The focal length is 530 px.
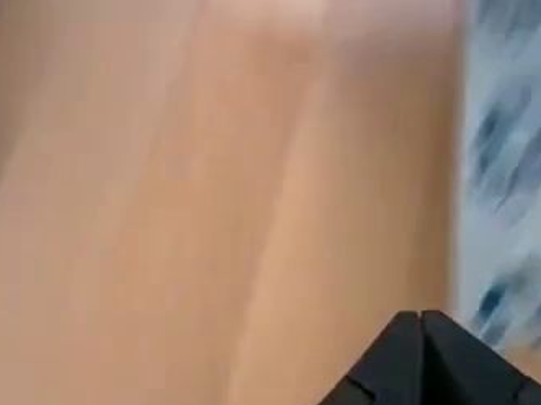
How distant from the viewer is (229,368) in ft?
0.491

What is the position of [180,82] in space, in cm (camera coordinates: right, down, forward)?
(-2.8, -3.8, 18.0)

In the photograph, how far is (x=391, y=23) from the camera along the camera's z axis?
18.0 centimetres

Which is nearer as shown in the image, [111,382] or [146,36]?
[111,382]

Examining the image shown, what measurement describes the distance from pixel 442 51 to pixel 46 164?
0.131 meters

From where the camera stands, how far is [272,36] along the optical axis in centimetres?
18.2

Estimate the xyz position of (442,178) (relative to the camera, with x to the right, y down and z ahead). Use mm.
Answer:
(54, -8, 161)

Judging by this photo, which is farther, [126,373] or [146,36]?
[146,36]

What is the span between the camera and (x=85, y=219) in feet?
0.554

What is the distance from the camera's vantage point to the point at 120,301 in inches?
6.28

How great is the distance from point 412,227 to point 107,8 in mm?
125

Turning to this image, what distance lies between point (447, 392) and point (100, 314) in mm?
114

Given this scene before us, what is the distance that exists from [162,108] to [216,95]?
17mm

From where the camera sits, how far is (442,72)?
0.564 feet

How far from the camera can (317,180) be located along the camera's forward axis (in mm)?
165

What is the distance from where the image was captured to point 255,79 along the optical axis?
0.178 m

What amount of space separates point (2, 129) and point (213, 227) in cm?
7.4

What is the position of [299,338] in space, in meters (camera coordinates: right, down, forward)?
(0.009, 0.039, 0.150)

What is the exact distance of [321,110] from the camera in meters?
0.173
